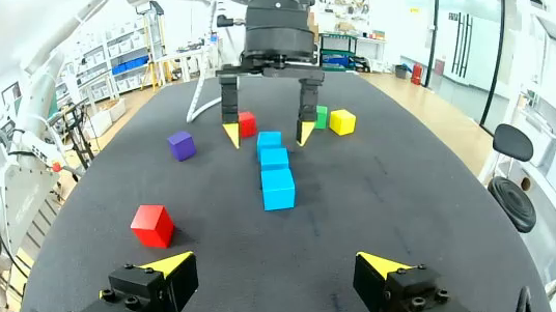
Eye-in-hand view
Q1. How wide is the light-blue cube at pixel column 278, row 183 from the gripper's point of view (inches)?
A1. About 1.2 inches.

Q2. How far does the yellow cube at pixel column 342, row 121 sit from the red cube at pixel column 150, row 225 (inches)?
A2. About 11.7 inches.

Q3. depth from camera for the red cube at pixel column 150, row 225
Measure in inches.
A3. About 6.6 inches.

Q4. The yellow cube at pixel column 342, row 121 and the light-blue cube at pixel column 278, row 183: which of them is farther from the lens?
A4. The yellow cube.

